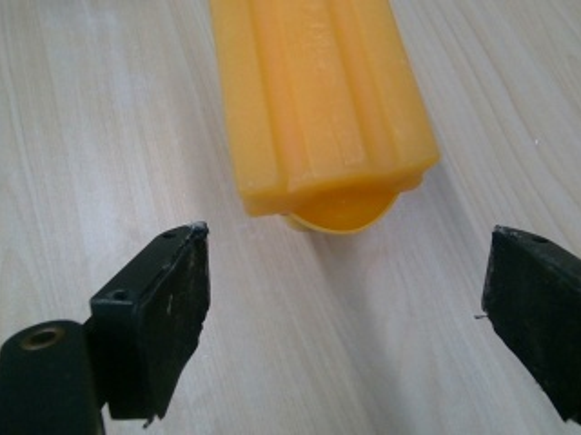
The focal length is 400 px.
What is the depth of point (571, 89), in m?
0.243
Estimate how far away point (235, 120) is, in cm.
13.7
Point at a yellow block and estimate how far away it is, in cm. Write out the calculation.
Pixel: (333, 145)
Opposite edges: (228, 123), (420, 97)
Size in the image = sqrt((420 - 228)^2 + (123 - 97)^2) = 194 px
Real size ≈ 7.0 cm
Depth = focal length * real size / size in the image = 400 * 7.0 / 194 = 14.4 cm
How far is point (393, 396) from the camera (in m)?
0.190
